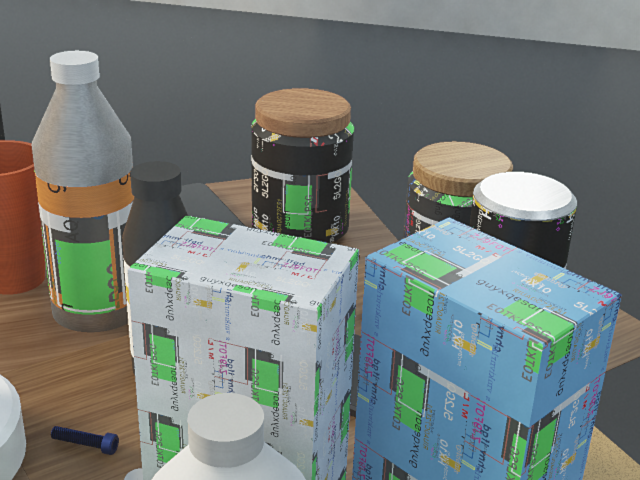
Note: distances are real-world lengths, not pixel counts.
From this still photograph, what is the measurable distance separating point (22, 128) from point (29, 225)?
2.40m

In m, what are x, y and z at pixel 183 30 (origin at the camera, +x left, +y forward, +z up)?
(0.570, 3.955, 0.875)

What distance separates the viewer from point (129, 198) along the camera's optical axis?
64.6 cm

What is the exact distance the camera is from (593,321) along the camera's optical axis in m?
0.40

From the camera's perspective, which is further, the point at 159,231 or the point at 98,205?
the point at 98,205

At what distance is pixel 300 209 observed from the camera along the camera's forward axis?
2.500ft

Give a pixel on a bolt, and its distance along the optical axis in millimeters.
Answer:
(87,439), 557 millimeters

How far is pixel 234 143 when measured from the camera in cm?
289.8

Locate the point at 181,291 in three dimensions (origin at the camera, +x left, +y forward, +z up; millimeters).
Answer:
(61, 418, -23)

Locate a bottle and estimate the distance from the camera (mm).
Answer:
[83, 197], 621 mm

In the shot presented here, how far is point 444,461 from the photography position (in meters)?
0.44

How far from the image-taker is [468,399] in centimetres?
41.8

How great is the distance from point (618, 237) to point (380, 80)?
1305 millimetres

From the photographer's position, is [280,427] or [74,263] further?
[74,263]

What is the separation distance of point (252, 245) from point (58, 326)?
0.28 metres

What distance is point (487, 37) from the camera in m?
4.00

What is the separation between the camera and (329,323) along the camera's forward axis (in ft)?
1.38

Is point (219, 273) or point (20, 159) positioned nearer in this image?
point (219, 273)

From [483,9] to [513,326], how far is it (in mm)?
3782
